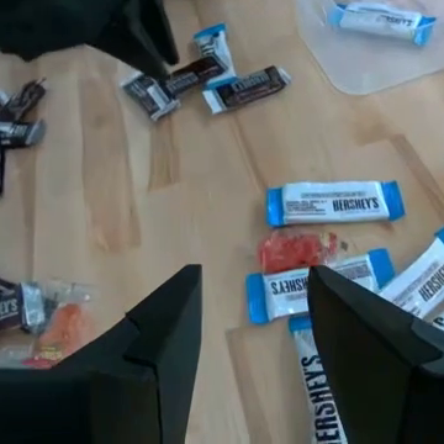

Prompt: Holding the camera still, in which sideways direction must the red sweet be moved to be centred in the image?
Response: left

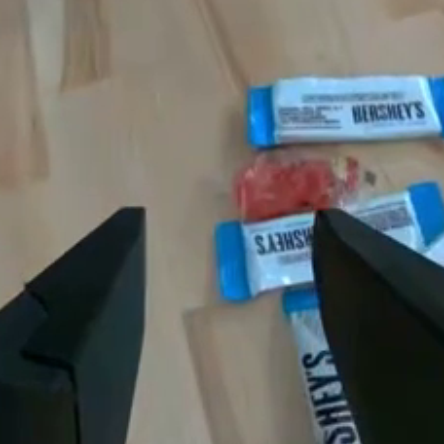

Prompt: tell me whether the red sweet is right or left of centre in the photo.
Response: right

